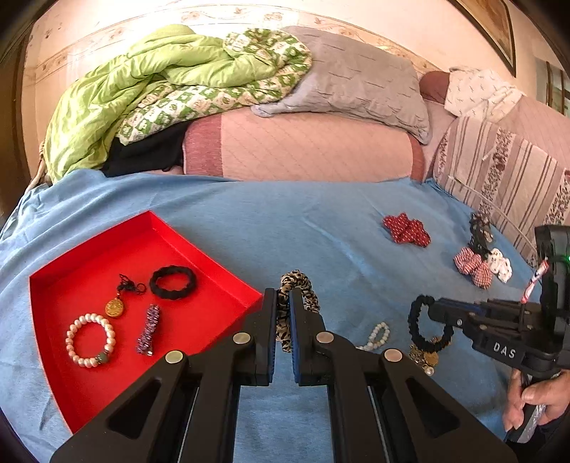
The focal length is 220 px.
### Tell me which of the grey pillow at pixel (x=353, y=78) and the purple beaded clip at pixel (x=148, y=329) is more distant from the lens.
the grey pillow

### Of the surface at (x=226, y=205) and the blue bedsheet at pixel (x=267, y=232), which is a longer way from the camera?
the surface at (x=226, y=205)

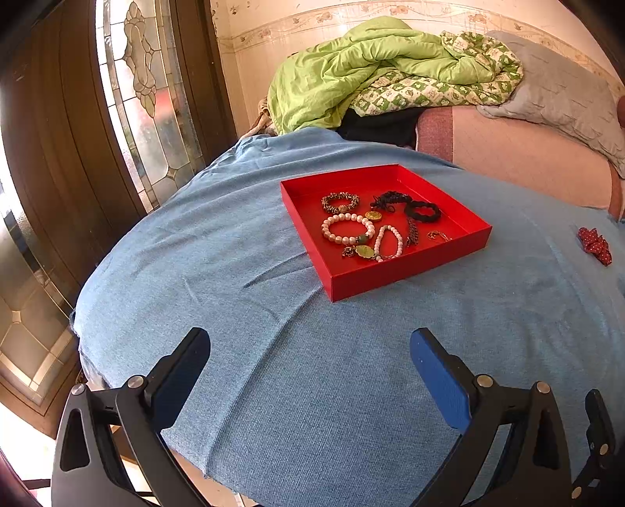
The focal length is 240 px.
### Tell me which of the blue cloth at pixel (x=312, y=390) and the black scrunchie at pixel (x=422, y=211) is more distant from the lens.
the black scrunchie

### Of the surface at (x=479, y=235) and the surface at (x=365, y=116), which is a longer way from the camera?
the surface at (x=365, y=116)

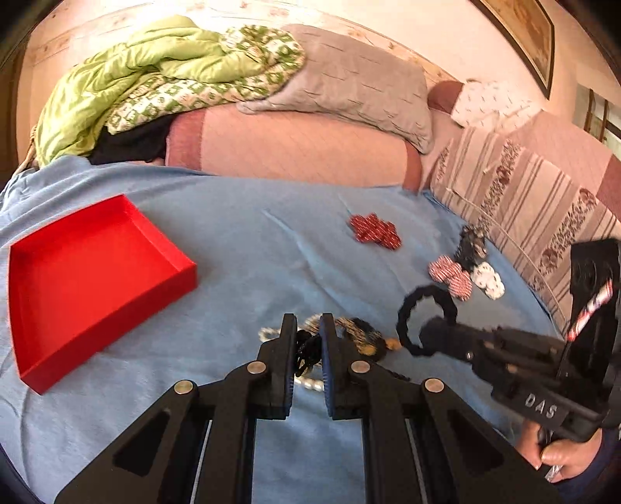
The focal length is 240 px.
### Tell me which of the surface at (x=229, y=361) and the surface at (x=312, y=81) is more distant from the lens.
the surface at (x=312, y=81)

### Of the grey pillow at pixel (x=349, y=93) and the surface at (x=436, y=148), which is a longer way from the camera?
the surface at (x=436, y=148)

